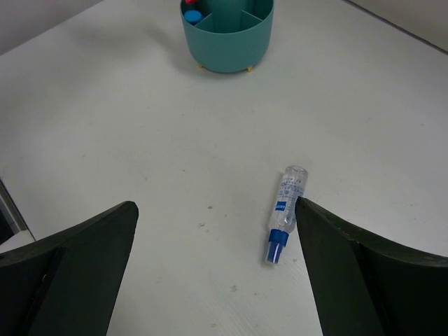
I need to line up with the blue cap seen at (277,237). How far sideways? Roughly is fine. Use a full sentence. The left/right gap between the gripper fingers and the blue cap seen at (277,237) measures 3 inches right.
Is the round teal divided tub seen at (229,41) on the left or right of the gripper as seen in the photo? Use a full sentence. Compared with the jaws, the round teal divided tub is off to the right.
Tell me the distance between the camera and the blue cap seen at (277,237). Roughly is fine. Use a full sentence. Seen from the camera, the blue cap seen at (277,237) lies at a depth of 13 inches.
